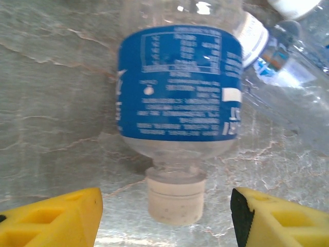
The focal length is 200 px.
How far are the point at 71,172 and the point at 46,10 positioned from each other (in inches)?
3.71

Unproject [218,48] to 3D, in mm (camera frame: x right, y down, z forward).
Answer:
(22, -30, 80)

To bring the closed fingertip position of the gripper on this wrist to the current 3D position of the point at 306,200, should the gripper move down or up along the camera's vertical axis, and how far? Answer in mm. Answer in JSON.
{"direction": "down", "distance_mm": 40}

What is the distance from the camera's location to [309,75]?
0.12 metres

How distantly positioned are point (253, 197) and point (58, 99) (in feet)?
0.37

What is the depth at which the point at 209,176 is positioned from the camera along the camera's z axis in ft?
0.51

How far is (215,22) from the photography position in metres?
0.09

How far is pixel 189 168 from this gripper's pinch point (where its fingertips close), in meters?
0.02

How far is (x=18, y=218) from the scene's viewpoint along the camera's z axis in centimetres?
6.7

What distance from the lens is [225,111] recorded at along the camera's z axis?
0.271ft

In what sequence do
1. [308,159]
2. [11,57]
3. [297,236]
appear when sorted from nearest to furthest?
[297,236], [11,57], [308,159]

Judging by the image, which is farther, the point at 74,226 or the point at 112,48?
the point at 112,48

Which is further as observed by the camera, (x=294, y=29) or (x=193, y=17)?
(x=294, y=29)

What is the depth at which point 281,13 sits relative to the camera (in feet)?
0.47

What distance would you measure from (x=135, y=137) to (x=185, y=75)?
0.106ft

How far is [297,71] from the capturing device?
118mm

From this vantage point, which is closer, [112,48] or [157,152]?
[157,152]

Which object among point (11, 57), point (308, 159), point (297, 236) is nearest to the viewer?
point (297, 236)

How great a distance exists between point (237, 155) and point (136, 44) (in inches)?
4.89

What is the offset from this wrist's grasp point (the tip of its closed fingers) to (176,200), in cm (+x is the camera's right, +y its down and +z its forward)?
(0.6, 0.2, 0.3)

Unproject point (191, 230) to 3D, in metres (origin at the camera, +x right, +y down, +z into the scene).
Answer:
(0.022, 0.080, 0.151)

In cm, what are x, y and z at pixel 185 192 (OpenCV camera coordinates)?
(1.1, 3.3, 9.7)

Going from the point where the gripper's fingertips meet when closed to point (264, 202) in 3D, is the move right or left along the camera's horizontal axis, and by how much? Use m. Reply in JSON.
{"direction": "right", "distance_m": 0.036}

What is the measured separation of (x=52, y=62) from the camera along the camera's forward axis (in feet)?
0.38

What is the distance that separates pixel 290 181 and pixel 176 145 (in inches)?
6.39

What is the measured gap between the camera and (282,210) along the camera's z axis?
69 millimetres

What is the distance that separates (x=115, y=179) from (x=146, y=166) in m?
0.02
